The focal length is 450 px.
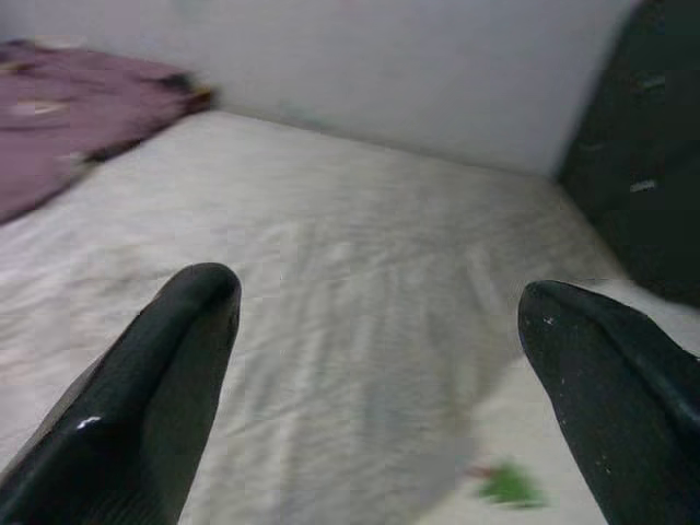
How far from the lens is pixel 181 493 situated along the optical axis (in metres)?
0.08

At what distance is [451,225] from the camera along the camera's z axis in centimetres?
96.7

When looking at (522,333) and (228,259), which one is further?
(228,259)

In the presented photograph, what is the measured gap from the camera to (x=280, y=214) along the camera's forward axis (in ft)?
2.88

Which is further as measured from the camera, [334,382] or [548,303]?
[334,382]

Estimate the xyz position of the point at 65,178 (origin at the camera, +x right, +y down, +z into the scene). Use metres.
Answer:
(-0.531, -0.152, 0.827)

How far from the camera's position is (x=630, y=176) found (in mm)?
950

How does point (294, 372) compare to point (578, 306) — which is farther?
point (294, 372)

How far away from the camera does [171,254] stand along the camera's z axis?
2.326 feet

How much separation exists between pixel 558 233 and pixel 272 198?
0.65 metres

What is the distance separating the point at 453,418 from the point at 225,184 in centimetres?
66.1

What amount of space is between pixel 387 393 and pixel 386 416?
3.5 cm

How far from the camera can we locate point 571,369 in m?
0.08

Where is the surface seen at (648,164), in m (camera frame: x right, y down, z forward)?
(0.594, -0.194, 0.902)

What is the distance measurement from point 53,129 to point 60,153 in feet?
0.38

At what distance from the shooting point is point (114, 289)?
617 millimetres

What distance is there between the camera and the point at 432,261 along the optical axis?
835mm

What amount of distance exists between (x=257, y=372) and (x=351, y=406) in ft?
0.39

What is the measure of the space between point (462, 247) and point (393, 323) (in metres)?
0.30

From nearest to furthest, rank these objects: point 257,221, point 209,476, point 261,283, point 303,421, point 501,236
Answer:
point 209,476 < point 303,421 < point 261,283 < point 257,221 < point 501,236

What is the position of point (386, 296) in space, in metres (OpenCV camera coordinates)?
(0.053, 0.057, 0.717)

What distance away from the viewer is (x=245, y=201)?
0.90 meters

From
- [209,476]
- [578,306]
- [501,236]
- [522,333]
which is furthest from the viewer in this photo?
[501,236]
